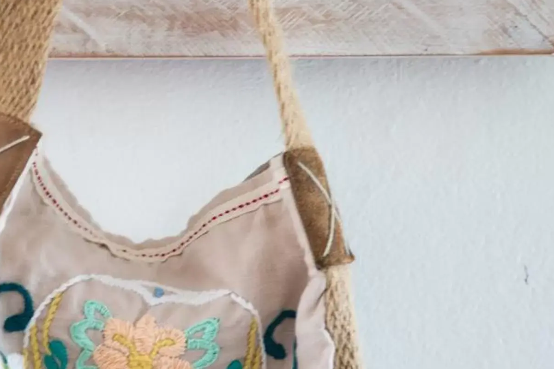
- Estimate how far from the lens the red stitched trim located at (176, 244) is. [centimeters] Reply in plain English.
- From the viewpoint of this photo, the red stitched trim located at (176, 244) is 91.9 centimeters away.
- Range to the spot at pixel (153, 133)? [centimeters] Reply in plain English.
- The spot at pixel (153, 133) has a depth from the camera of 102.9 centimeters.
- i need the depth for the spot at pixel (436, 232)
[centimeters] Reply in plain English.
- The distance between the lens and the spot at pixel (436, 232) is 104.0 centimeters.
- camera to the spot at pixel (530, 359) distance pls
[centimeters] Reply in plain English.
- The camera is separated from the spot at pixel (530, 359) by 104.5 centimeters.
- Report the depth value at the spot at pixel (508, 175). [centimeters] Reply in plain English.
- The estimated depth of the spot at pixel (508, 175) from the camera is 103.6 centimeters.
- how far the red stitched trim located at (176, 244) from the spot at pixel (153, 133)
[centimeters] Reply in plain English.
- Between the red stitched trim located at (176, 244) and the spot at pixel (153, 133), the distance is 14.2 centimeters.
